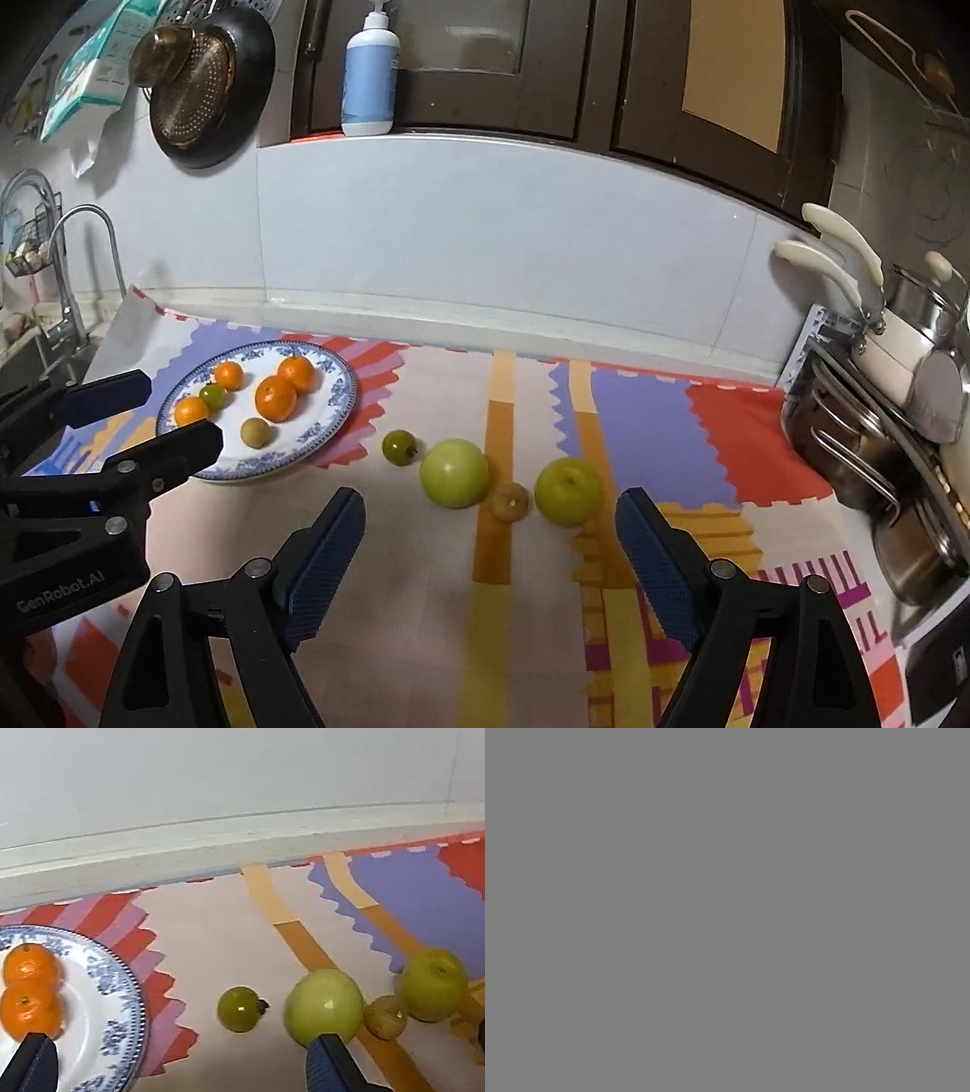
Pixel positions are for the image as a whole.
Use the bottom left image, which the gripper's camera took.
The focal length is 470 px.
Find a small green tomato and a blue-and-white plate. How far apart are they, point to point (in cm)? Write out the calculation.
Small green tomato: at (239, 1008), depth ≈ 28.1 cm
Blue-and-white plate: at (112, 1014), depth ≈ 29.3 cm
Difference in the image plane ≈ 8.0 cm
Depth difference = 29.3 − 28.1 = 1.2 cm
Distance = √(difference in the image plane² + depth difference²) = √(8.0² + 1.2²) = 8.1 cm
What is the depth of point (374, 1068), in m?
0.258
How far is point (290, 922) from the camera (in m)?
0.390
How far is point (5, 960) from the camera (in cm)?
30.2
